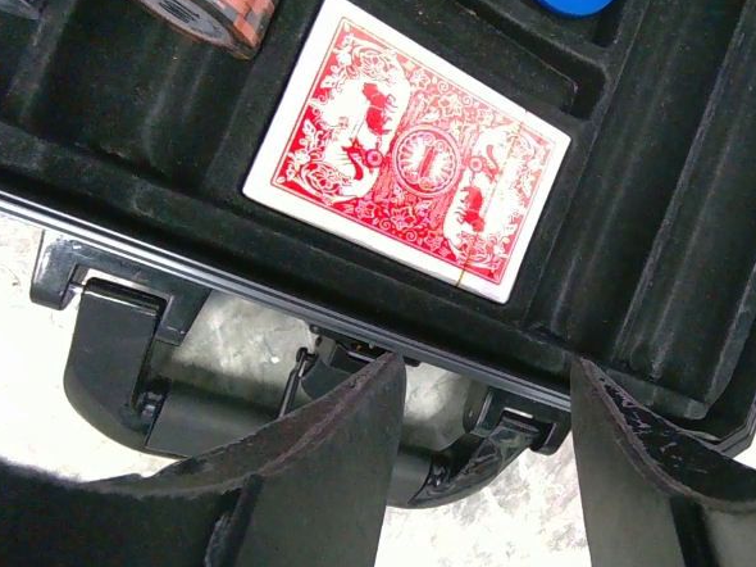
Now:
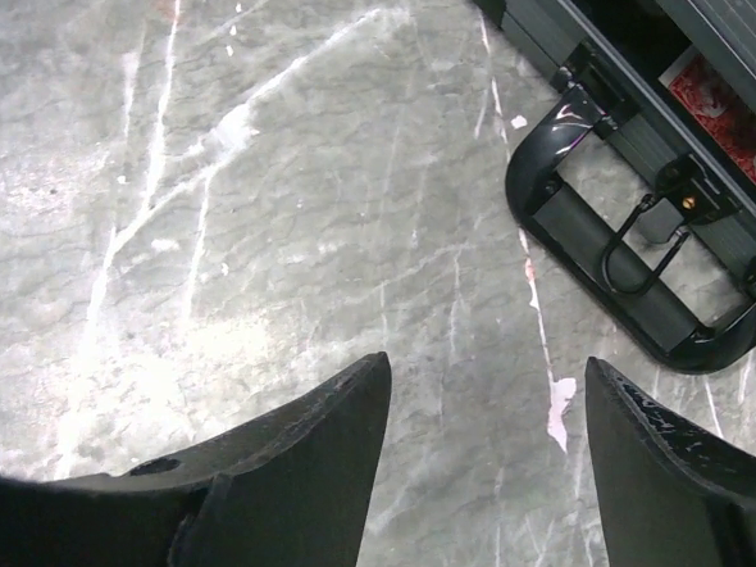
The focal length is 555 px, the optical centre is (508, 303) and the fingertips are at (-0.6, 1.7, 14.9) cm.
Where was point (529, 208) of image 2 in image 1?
[137, 439]
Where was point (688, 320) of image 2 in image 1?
[420, 462]
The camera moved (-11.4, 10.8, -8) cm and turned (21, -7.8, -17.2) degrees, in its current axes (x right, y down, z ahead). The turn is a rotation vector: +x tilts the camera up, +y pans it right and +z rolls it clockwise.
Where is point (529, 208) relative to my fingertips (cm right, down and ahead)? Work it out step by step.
In image 1: (137, 439)
Lens distortion: small
With the camera's turn undone = (137, 439) rotated by (-21, 7.8, 17.2) degrees = (145, 540)
Parallax in x = 145 − 529 = -384 px
Pixels from centre = 145 − 508 = -363 px
Depth = (focal length × move right − pixels from centre × move ahead) / parallax = (555 × (-11.4) − (-363) × (-8)) / (-384) = (-6327 − 2904) / (-384) = -9231 / (-384) = 24.0 cm
Right of the camera = (x − centre x) × depth / focal length = (529 − 508) × 24.0 / 555 = 0.9 cm
Down from the camera = (y − centre y) × depth / focal length = (208 − 303) × 24.0 / 555 = -4.1 cm
Offset = (right, down, depth) − fingertips = (0.9, -4.1, 24.0) − (-0.6, 1.7, 14.9) = (1.5, -5.8, 9.1) cm
Between the fingers? no
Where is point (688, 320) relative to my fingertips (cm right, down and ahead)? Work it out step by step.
In image 1: (420, 462)
Lens distortion: small
With the camera's turn undone = (420, 462) rotated by (-21, 7.8, 17.2) degrees = (403, 681)
Parallax in y = 681 − 320 = 361 px
Pixels from centre = 681 − 303 = 378 px
Depth = (focal length × move down − pixels from centre × move ahead) / parallax = (555 × 10.8 − 378 × (-8)) / 361 = (5994 − (-3024)) / 361 = 9018 / 361 = 25.0 cm
Right of the camera = (x − centre x) × depth / focal length = (688 − 508) × 25.0 / 555 = 8.1 cm
Down from the camera = (y − centre y) × depth / focal length = (320 − 303) × 25.0 / 555 = 0.8 cm
Offset = (right, down, depth) − fingertips = (8.1, 0.8, 25.0) − (-0.6, 1.7, 14.9) = (8.7, -0.9, 10.1) cm
Between the fingers? no
